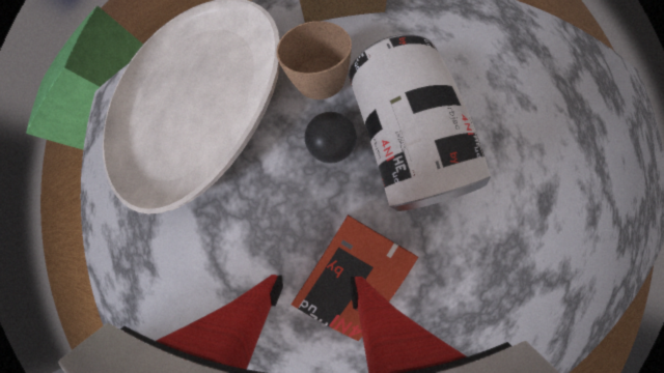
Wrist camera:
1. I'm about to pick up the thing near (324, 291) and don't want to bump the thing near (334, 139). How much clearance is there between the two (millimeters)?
40 mm
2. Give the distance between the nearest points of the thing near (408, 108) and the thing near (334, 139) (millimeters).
8 mm
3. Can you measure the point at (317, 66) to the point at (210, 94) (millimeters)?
117 mm
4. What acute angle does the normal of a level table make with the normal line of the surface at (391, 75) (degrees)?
29 degrees
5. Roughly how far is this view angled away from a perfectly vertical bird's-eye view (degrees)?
7 degrees
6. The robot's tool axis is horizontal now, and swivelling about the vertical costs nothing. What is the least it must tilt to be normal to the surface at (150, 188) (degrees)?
69 degrees
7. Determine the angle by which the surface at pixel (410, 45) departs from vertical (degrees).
88 degrees
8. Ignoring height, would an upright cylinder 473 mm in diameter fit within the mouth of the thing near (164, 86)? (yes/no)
no
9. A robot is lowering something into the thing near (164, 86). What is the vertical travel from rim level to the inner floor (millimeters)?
26 mm
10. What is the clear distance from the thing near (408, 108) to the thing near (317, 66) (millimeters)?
5 mm
